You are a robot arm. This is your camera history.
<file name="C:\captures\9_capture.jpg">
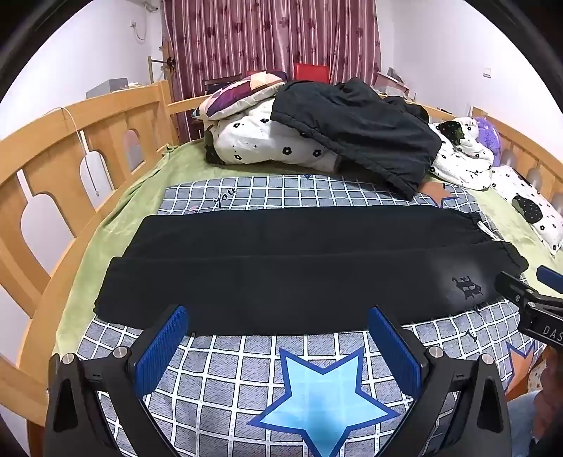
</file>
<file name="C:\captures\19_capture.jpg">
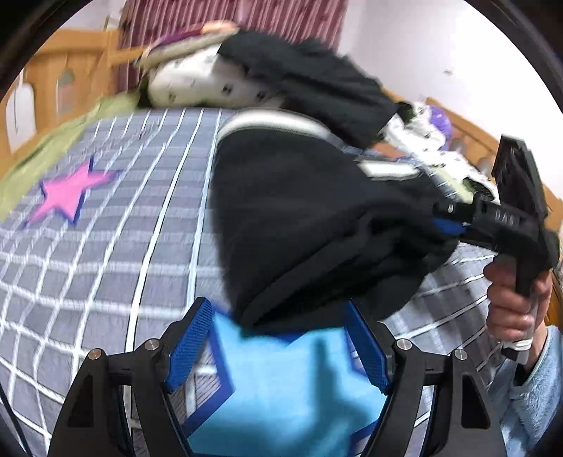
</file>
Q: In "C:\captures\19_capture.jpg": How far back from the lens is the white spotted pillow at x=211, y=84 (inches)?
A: Approximately 16.8 in
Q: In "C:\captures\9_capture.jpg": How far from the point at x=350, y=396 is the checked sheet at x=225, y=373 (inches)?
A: Approximately 6.3 in
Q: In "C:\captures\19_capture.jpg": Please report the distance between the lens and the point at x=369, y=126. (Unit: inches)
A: Approximately 18.4 in
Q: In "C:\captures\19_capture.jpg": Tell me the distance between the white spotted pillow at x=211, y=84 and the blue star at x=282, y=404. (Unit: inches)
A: Approximately 24.6 in
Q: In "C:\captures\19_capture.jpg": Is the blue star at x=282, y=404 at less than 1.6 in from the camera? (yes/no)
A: No
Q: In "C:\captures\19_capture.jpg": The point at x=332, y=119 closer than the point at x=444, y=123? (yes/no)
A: Yes
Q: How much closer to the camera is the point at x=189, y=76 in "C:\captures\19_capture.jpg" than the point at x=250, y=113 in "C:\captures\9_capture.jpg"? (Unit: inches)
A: 8.6 in
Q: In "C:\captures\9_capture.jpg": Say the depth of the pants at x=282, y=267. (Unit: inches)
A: Approximately 13.7 in
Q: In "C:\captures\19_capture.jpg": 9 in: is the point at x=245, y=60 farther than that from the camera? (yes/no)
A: Yes
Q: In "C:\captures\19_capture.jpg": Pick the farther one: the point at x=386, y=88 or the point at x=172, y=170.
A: The point at x=386, y=88
